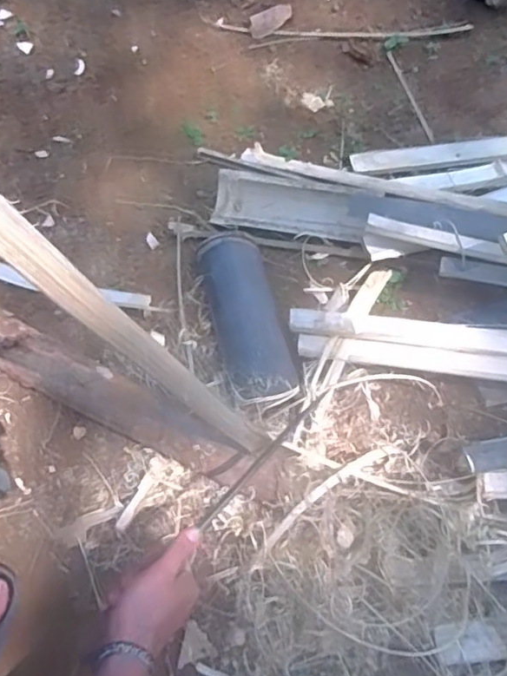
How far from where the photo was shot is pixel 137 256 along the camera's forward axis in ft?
2.754

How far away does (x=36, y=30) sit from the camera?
3.431ft

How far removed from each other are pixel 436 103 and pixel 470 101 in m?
0.059

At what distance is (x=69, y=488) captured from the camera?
2.331 feet

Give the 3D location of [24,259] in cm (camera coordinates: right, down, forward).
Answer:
(-13.5, -4.6, 33.6)

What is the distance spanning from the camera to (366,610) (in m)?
0.638

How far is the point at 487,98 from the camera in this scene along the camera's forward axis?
97.3cm

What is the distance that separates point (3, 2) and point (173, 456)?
0.947m

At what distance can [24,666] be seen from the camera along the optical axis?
71.0 centimetres

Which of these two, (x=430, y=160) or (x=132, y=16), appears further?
(x=132, y=16)

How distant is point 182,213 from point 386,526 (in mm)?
520

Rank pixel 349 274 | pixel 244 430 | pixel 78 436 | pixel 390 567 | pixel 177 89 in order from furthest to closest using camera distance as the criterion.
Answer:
pixel 177 89
pixel 349 274
pixel 78 436
pixel 390 567
pixel 244 430

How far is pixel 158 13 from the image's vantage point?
106.3 cm

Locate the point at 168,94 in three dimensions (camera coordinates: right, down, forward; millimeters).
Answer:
(-148, -427, 994)

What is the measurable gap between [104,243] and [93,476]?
1.124 ft

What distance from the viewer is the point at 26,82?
3.282 ft

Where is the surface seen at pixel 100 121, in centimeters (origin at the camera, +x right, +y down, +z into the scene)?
(-26.1, -37.0, 96.6)

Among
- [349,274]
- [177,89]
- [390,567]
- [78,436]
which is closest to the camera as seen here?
[390,567]

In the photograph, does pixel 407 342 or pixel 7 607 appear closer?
pixel 7 607

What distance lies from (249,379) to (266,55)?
2.081ft

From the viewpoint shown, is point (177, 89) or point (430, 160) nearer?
point (430, 160)

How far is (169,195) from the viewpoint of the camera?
0.894 metres

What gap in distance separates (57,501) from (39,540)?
0.154 ft
